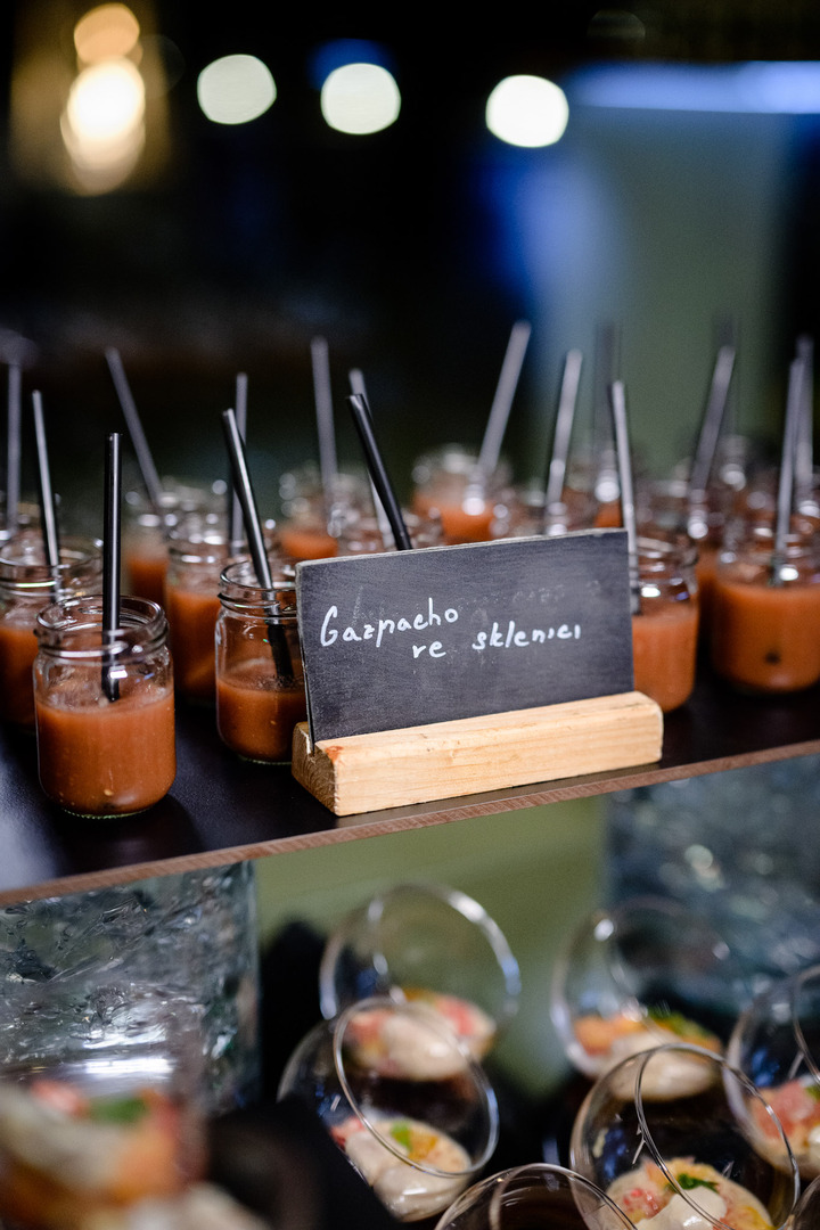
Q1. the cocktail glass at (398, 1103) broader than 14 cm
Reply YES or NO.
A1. NO

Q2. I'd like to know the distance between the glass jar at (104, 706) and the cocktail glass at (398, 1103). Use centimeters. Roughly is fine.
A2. 23

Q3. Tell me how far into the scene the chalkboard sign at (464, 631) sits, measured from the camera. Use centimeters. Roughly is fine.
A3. 71

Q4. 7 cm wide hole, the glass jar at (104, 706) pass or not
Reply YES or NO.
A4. YES

